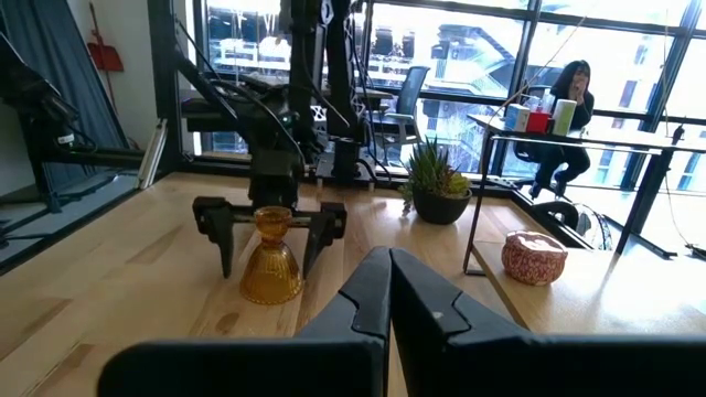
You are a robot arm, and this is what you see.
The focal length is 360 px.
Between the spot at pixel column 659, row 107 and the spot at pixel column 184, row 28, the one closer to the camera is the spot at pixel column 184, row 28.
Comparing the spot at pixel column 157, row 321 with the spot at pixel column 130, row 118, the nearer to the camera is the spot at pixel column 157, row 321.
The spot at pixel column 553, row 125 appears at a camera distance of 230.3 centimeters.
